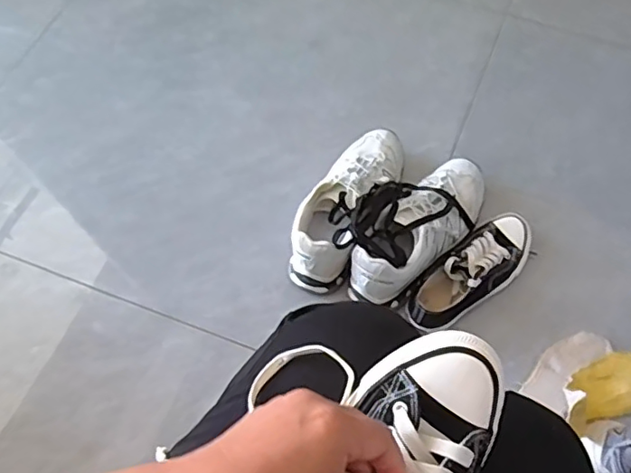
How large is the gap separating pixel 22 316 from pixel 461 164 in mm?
687

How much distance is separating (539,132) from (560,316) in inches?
13.90

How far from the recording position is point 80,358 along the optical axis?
0.84 metres

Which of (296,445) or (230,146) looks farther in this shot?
(230,146)

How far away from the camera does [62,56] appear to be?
3.571ft

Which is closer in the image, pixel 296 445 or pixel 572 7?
pixel 296 445

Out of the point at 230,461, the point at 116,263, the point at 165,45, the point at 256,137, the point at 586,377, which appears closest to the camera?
the point at 230,461

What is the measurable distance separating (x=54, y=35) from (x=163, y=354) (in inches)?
25.08

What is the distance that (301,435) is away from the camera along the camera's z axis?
0.860 feet

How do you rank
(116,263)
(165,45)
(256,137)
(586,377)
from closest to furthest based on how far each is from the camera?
1. (586,377)
2. (116,263)
3. (256,137)
4. (165,45)

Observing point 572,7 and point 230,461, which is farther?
point 572,7

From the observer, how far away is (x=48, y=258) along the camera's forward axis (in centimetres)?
91.5

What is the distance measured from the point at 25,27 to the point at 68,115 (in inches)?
9.61

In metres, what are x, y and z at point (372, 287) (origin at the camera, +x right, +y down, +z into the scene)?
(0.081, 0.073, 0.793)

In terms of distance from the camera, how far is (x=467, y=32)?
44.27 inches

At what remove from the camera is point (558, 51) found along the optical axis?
3.606 feet

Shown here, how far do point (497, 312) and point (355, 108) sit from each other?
16.97 inches

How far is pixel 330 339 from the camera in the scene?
1.433 feet

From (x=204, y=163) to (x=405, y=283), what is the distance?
0.39 meters

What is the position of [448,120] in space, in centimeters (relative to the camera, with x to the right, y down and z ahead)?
(23.8, -19.9, 103.2)

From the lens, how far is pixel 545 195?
0.96 m

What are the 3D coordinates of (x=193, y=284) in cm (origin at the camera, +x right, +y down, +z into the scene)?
(-18.3, 7.8, 89.8)

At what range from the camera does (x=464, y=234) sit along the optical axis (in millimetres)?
870
